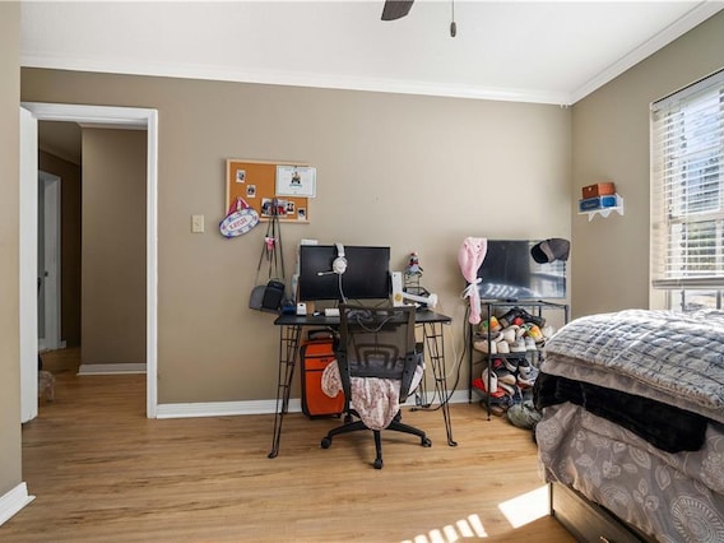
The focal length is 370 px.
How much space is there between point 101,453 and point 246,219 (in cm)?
166

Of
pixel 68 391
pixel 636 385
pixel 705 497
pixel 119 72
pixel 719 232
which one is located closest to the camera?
pixel 705 497

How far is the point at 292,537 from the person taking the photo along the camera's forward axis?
1.48m

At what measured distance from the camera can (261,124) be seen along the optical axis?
2736mm

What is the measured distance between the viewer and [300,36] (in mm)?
2281

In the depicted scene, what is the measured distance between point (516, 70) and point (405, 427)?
2.58 m

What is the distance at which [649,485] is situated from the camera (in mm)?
1101

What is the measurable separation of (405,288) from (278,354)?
108 cm

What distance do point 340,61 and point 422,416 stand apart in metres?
2.56

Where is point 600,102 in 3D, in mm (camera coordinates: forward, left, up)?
(2756, -1773, 1253)

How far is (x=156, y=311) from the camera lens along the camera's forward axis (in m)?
2.64

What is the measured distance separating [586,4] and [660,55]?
2.34 ft

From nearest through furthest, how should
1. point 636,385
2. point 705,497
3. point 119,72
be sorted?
point 705,497
point 636,385
point 119,72

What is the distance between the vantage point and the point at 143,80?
2633 mm

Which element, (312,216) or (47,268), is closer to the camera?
(312,216)

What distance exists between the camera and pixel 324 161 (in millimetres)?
2797

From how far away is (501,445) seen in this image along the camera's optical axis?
2252 mm

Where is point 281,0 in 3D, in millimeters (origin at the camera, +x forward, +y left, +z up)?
(1972, 430, 1439)

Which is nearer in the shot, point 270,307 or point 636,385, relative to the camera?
point 636,385

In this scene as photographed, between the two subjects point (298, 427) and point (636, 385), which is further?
point (298, 427)

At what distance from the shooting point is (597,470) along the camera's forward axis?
4.17 feet

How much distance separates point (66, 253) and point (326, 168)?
4.08 meters

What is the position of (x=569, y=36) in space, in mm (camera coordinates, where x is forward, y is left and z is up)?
(2273, -1268, 1440)
